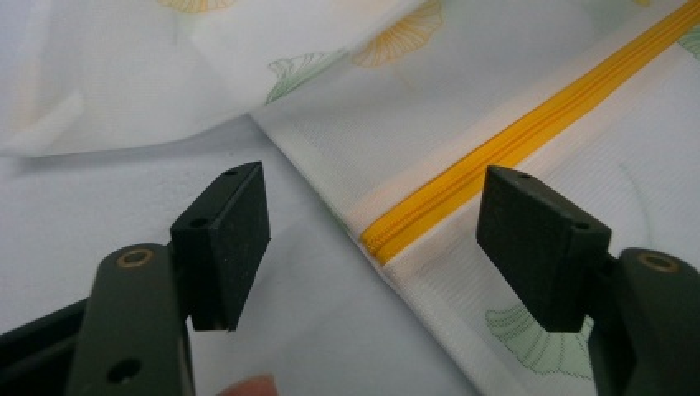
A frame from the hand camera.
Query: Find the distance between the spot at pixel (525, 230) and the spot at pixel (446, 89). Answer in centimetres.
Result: 7.9 centimetres.
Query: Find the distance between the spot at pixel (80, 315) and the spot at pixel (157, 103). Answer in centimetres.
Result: 10.6 centimetres.
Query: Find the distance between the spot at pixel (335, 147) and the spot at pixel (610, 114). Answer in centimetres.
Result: 10.5 centimetres.
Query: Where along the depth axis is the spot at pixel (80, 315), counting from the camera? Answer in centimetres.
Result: 6.2 centimetres.
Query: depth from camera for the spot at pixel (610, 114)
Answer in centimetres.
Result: 13.5 centimetres.
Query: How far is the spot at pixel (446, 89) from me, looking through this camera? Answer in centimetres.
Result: 14.3 centimetres.
